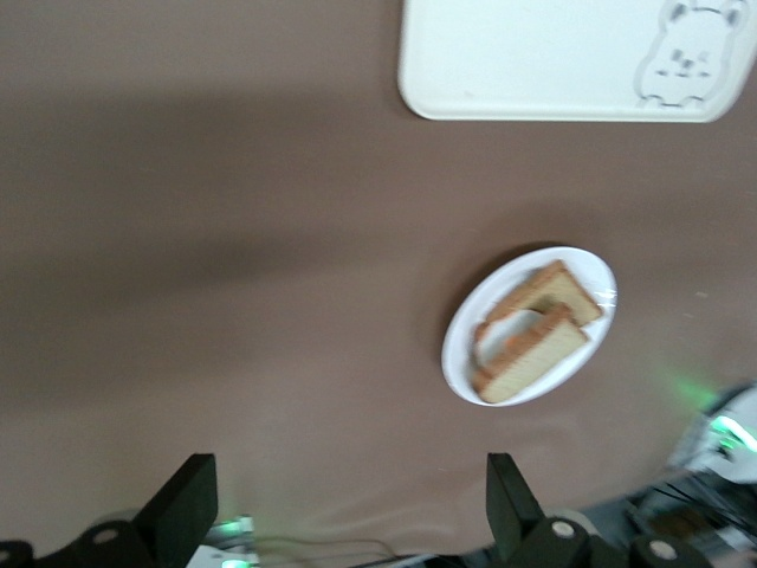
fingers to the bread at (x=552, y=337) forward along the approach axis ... 33.2 centimetres.
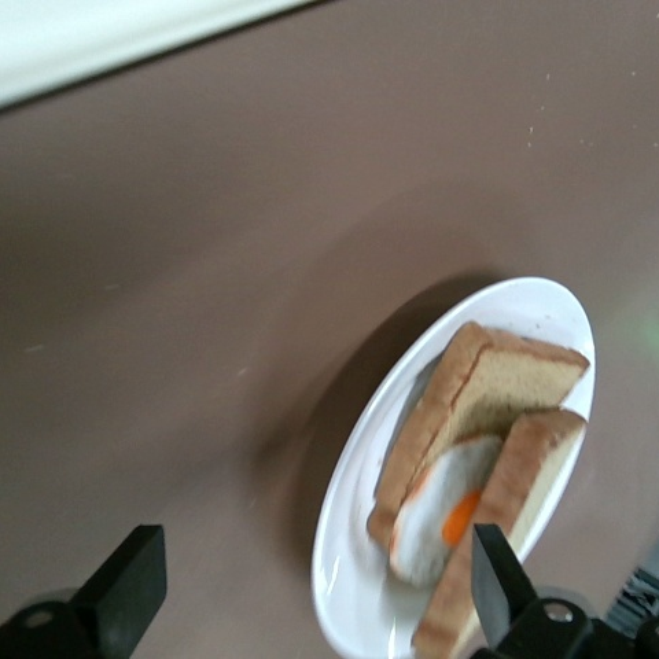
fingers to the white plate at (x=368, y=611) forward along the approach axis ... 10.2 centimetres.
